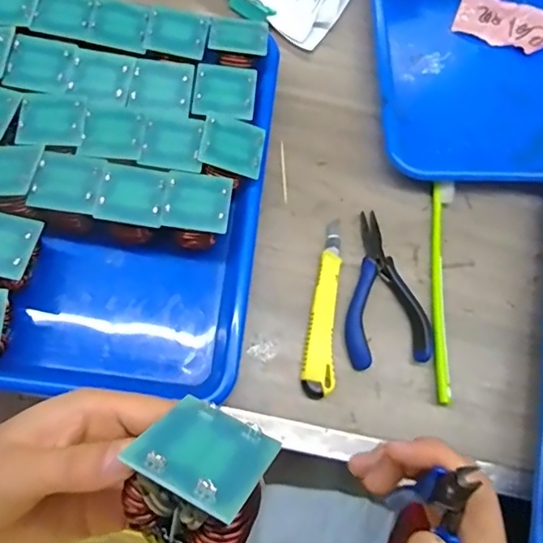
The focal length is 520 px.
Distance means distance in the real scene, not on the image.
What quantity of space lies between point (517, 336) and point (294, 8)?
35.7 centimetres

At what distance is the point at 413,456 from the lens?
0.681 ft

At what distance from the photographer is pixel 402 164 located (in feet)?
1.407

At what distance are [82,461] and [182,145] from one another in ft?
0.856

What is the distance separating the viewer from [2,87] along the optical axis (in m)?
0.392

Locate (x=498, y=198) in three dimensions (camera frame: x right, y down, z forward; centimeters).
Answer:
(20.0, -6.4, 45.6)

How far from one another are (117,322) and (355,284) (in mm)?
185

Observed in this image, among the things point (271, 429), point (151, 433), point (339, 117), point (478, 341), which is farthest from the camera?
point (339, 117)

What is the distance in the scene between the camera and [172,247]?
1.327 ft

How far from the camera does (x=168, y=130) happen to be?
39.5 cm

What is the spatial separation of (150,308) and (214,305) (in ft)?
0.158

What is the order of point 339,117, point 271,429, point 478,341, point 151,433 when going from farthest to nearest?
point 339,117, point 478,341, point 271,429, point 151,433

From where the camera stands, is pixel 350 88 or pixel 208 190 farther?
pixel 350 88

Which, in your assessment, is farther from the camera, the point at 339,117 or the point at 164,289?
the point at 339,117

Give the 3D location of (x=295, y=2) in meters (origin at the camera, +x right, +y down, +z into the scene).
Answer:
(0.023, -0.257, 0.495)

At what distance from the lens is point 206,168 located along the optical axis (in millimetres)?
388

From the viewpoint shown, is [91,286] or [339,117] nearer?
[91,286]

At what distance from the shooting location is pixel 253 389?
383 millimetres

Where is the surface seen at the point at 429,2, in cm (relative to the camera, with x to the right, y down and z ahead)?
(16.0, -27.2, 52.5)

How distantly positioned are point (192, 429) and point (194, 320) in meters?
0.197

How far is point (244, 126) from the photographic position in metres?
0.399

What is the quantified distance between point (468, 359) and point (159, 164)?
11.02 inches

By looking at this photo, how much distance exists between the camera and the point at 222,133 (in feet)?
1.278
